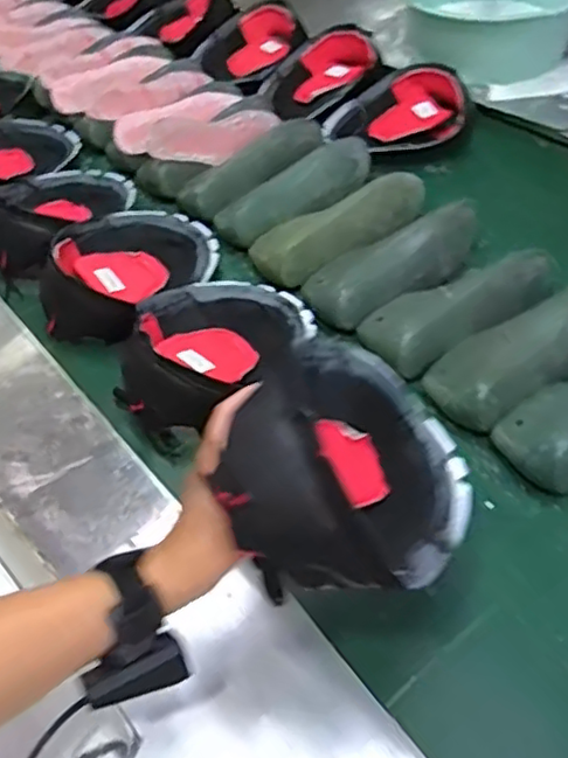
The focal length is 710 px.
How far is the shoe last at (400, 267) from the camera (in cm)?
84.3
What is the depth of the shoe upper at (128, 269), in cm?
88.7
